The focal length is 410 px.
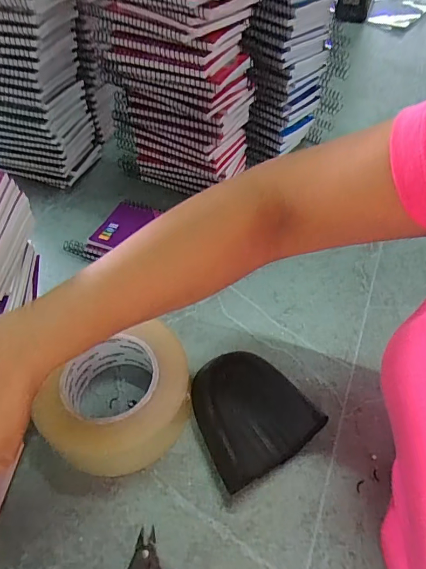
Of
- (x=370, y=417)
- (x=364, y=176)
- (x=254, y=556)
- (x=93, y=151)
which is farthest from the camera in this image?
(x=93, y=151)

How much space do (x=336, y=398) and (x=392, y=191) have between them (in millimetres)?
209

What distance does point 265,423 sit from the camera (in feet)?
1.15

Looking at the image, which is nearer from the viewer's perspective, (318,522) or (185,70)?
(318,522)

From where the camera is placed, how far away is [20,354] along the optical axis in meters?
0.23

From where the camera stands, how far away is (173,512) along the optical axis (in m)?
0.33

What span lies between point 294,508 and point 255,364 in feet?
0.39

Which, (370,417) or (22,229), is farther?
(370,417)

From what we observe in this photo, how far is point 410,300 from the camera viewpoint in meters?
0.46

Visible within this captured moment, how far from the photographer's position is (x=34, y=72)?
0.47m

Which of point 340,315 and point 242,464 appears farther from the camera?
point 340,315

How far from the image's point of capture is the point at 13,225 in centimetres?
30.4

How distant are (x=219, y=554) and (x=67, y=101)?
1.714ft

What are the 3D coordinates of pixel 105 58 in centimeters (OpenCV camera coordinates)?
(-12.6, -26.4, 48.5)

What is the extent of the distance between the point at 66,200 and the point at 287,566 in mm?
496

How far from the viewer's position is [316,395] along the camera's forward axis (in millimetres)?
387

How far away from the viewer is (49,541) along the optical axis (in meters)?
0.32

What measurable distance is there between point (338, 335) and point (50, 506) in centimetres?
30.4

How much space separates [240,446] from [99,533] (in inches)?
4.93

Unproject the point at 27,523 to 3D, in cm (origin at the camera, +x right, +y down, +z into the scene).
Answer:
(-14.4, 18.6, 32.3)

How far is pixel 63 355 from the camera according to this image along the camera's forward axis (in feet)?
0.80

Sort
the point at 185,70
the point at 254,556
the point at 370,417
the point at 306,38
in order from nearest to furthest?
1. the point at 254,556
2. the point at 370,417
3. the point at 185,70
4. the point at 306,38

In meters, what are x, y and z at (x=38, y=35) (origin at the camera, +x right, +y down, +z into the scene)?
(-0.186, -0.264, 0.441)
